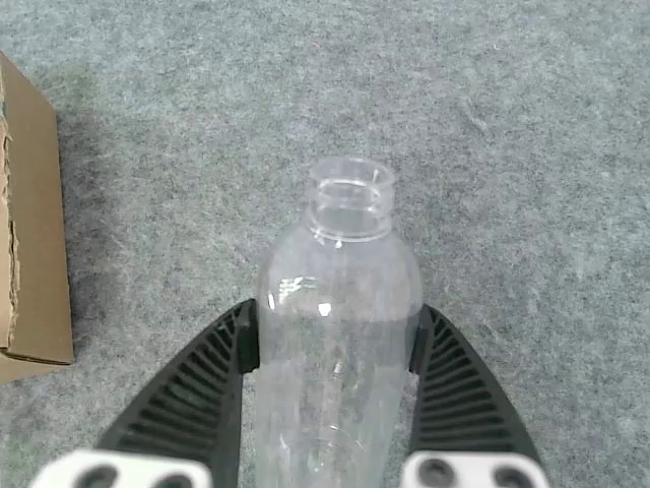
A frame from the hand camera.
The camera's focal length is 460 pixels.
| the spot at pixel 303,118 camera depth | 28.7 cm |
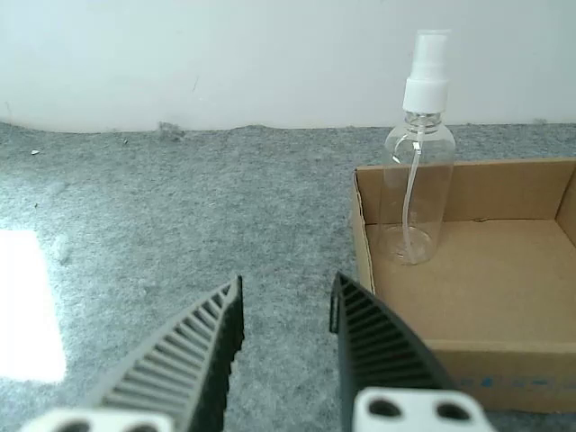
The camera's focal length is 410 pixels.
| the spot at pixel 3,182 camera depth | 49.8 cm |
